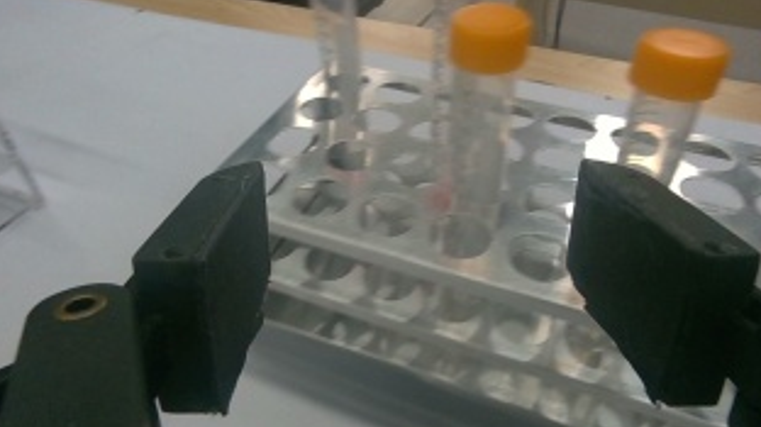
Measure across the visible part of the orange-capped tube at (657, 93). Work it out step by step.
True span ≈ 1.7 cm
Edge pixels: (632, 81), (695, 112)
Span in the image = sqrt((695 - 632)^2 + (112 - 81)^2) = 70 px
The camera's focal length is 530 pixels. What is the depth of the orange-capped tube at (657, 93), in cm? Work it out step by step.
Distance = focal length * true span / span in the image = 530 * 1.7 / 70 = 12.9 cm
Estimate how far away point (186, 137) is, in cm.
32.6
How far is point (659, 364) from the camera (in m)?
0.07
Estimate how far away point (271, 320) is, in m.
0.21
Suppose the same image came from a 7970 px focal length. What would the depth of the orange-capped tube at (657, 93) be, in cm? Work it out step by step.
Distance = focal length * true span / span in the image = 7970 * 1.7 / 70 = 193.6 cm
